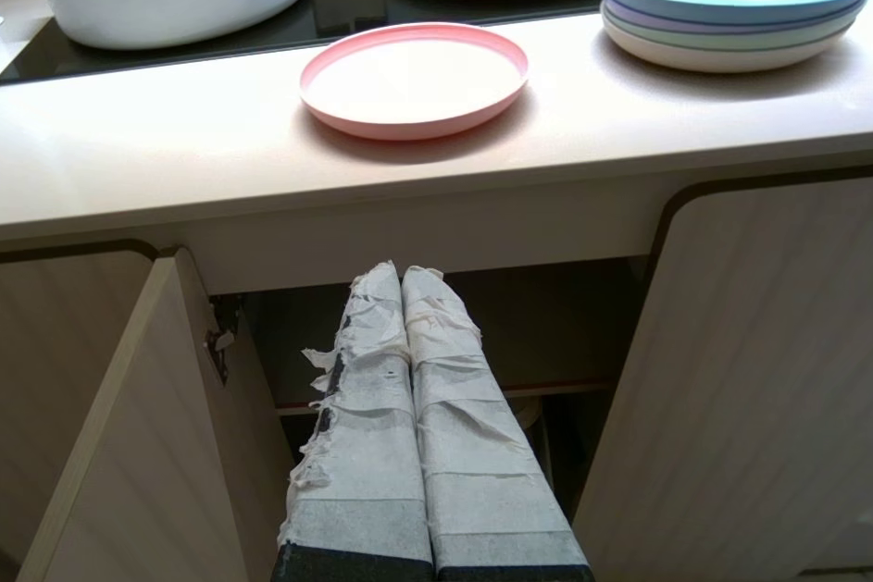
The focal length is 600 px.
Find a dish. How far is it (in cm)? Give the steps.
Pixel: (414, 80)
Opposite edges: (299, 91), (528, 73)
Apparent size = √((528 − 299)² + (91 − 73)²) = 230 px
Actual size ≈ 19.9 cm
Depth = focal length × actual size / apparent size = 600 × 19.9 / 230 = 51.9 cm
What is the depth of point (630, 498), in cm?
79.8
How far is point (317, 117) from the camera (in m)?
0.52
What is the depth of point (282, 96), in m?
0.56
